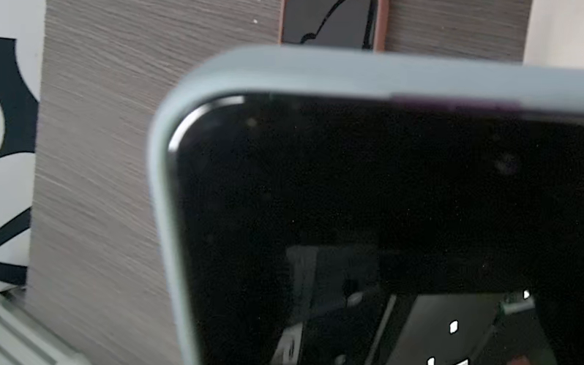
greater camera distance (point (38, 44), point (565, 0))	point (38, 44)
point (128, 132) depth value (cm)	48
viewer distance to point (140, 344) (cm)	50
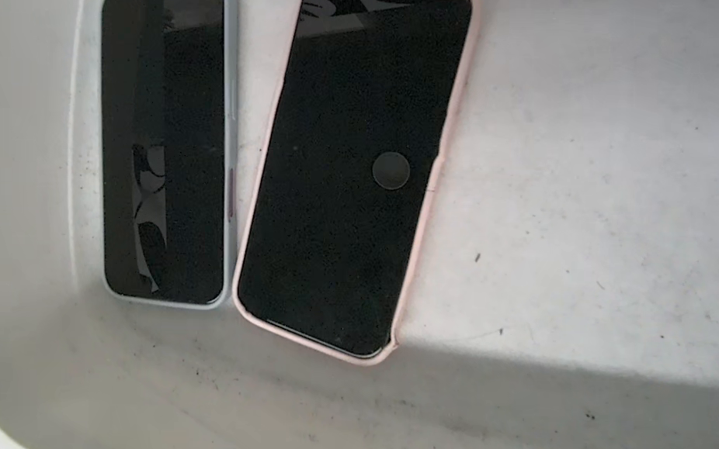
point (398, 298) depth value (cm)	22
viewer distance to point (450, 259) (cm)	22
